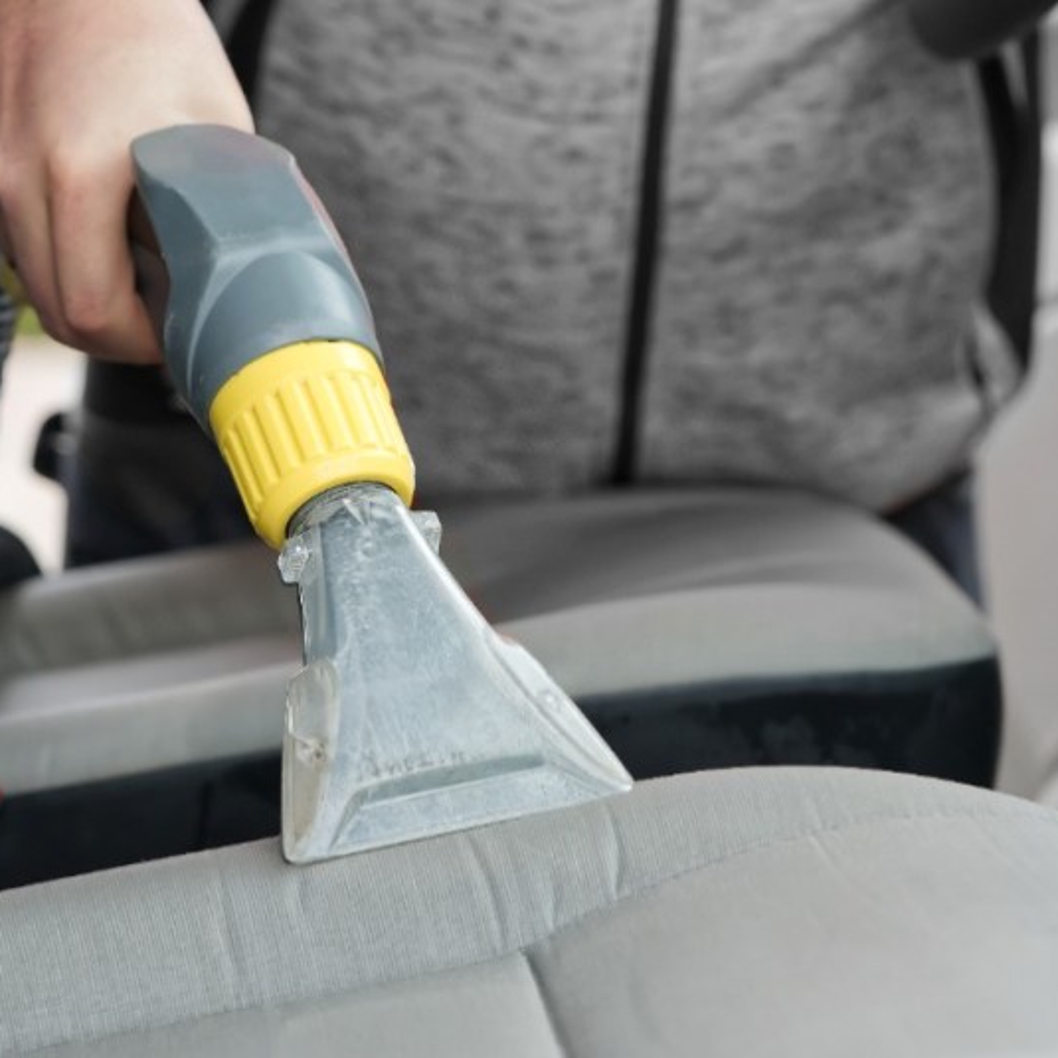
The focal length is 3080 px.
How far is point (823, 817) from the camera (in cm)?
93.7
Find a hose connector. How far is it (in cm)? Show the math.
Position in the image: (307, 430)
Opposite edges: (224, 459), (388, 400)
Size in the image = √((388 - 224)² + (459 - 400)²) = 174 px
Real size ≈ 5.2 cm
Depth = focal length × real size / size in the image = 3080 × 5.2 / 174 = 92.0 cm
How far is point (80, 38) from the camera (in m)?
1.067
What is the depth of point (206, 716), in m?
1.207
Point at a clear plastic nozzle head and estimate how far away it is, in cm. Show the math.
Position in the image: (414, 697)
Opposite edges: (303, 509), (491, 821)
Size in the image = √((491 - 303)² + (821 - 509)²) = 364 px
Real size ≈ 10.9 cm
Depth = focal length × real size / size in the image = 3080 × 10.9 / 364 = 92.2 cm
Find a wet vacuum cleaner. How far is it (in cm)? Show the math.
Position in the image: (345, 521)
Opposite edges: (186, 127), (465, 825)
Size in the image = √((465 - 186)² + (825 - 127)²) = 752 px
Real size ≈ 22.7 cm
Depth = focal length × real size / size in the image = 3080 × 22.7 / 752 = 93.0 cm
